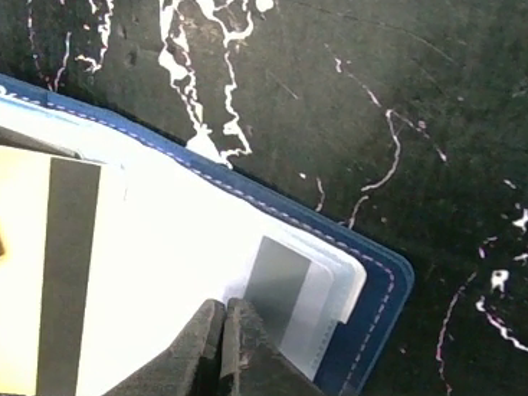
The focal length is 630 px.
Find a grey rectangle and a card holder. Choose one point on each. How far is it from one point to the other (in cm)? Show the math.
Grey rectangle: pixel (282, 268), depth ≈ 14.6 cm
Card holder: pixel (363, 275), depth ≈ 13.8 cm
Offset across the image ≈ 1.7 cm
Depth offset = 14.6 - 13.8 = 0.8 cm
Straight-line distance = √(offset across the image² + depth offset²) = √(1.7² + 0.8²) = 1.9 cm
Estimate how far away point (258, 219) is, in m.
0.144
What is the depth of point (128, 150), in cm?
15.4
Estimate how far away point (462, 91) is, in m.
0.113
